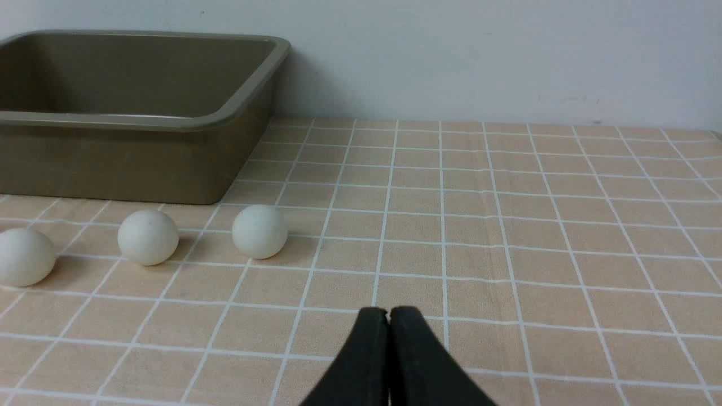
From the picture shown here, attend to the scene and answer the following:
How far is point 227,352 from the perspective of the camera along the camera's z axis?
12.31 inches

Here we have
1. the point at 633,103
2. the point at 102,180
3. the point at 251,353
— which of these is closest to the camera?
the point at 251,353

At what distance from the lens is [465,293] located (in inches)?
14.05

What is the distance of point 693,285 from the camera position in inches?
14.45

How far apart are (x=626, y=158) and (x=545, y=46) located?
0.14m

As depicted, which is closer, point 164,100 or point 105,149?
point 105,149

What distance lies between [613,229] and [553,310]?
0.12 meters

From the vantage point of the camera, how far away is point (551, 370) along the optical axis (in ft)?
1.00

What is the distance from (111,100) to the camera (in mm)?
586

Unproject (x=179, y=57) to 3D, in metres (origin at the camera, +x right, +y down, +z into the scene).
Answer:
(-0.209, -0.168, 0.557)

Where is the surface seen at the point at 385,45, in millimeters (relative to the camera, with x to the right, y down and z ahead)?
(15, -180, 553)

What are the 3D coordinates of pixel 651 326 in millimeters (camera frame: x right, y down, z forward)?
(181, 74, 333)

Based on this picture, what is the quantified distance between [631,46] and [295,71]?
1.175 ft

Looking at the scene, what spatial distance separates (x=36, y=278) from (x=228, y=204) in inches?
5.91

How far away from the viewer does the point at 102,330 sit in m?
0.33

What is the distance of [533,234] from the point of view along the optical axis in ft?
1.36

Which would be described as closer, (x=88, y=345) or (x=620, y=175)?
(x=88, y=345)

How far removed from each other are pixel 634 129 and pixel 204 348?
50.7cm

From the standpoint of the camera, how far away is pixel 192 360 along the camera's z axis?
1.009 feet

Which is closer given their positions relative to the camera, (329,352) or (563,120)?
(329,352)

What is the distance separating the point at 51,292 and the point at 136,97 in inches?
11.67

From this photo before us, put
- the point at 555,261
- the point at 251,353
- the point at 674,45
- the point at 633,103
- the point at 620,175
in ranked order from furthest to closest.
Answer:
the point at 633,103 > the point at 674,45 > the point at 620,175 > the point at 555,261 > the point at 251,353

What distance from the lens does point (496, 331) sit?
1.079 feet
